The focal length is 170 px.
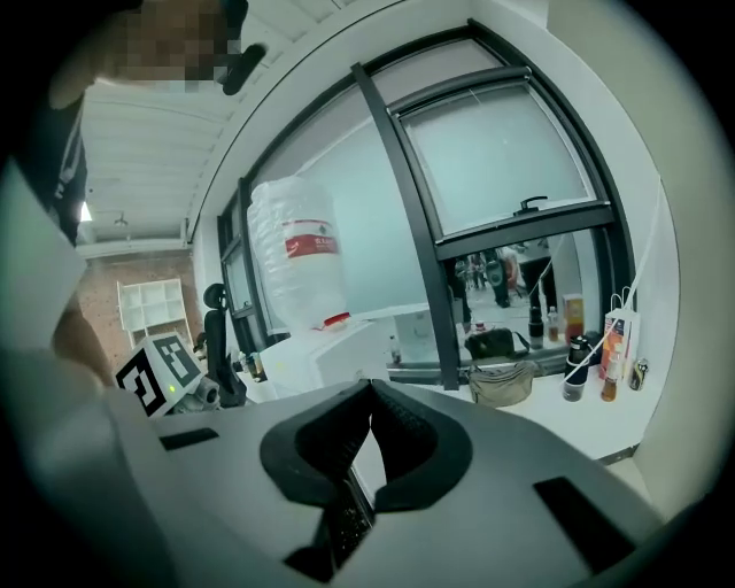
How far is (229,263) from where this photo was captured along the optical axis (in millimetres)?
2017

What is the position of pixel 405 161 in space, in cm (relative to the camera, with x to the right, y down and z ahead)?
(16.6, -63.7, 70.1)

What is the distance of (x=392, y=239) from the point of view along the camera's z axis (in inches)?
35.03

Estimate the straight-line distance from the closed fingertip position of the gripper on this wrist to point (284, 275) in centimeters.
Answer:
40.3

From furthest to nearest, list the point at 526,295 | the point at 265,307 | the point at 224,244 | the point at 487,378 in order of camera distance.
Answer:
the point at 224,244 → the point at 265,307 → the point at 526,295 → the point at 487,378

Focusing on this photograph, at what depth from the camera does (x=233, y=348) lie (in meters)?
1.956

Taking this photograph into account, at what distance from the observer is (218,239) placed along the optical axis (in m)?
2.023

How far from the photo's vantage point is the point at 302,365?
0.370m

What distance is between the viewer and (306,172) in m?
1.123

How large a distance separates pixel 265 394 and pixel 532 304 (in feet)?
6.112

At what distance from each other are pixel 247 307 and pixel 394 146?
2088mm

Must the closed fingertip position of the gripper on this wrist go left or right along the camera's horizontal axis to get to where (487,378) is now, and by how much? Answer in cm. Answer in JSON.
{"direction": "right", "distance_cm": 45.2}

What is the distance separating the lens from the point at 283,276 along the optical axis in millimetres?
427

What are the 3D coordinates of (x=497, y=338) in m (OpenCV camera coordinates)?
(0.717, 0.246, 0.842)

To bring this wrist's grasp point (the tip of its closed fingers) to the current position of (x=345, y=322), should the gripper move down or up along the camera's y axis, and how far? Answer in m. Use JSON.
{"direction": "down", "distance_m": 0.031}

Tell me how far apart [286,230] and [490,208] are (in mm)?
817

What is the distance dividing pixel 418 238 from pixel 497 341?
73.2 centimetres

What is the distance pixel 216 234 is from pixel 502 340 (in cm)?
344.6

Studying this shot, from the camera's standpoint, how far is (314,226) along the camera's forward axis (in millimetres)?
451

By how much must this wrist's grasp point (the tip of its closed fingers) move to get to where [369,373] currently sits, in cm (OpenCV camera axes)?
(0.1, 18.5, 38.9)

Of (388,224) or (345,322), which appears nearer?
(345,322)

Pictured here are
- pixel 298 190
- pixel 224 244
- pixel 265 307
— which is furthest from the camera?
pixel 224 244

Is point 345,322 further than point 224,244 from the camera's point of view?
No

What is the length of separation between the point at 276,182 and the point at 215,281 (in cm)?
244.1

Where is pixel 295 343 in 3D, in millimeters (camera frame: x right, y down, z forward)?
(-207, 136, 447)

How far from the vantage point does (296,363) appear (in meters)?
0.380

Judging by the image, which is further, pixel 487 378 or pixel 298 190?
pixel 487 378
